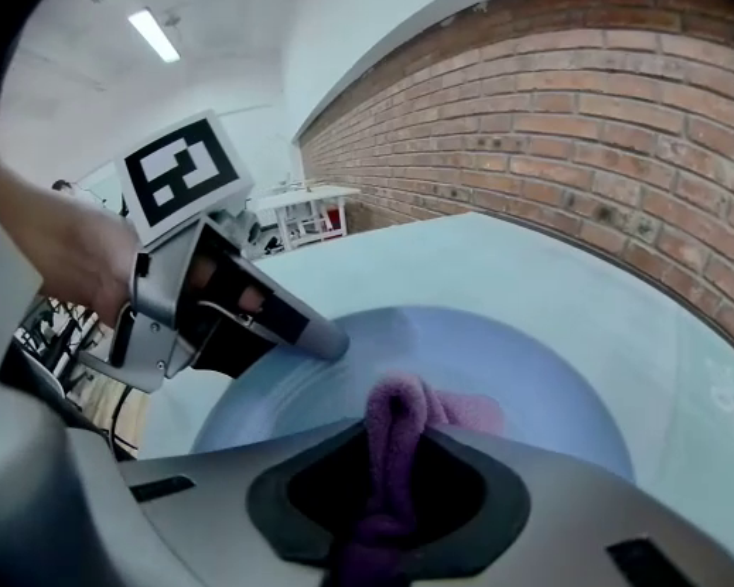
Operator: distance from the cloth at (395, 430) to the point at (354, 359) (inches)? Reply in plain English.
Robot: They're about 3.5 inches apart.
Operator: I want to know how far the point at (560, 422) is from the camera. I need it in inches. Reply in plain English.
Robot: Roughly 3.5 inches from the viewpoint.
Operator: please estimate depth for the point at (231, 173)
I need it in inches. Reply in plain English.
Robot: 3.6 inches or so.
Operator: Point to the plate, then give the depth in inches.
Robot: (552, 378), 4.1 inches
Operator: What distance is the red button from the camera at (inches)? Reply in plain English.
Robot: This image doesn't seem to have a red button in it.
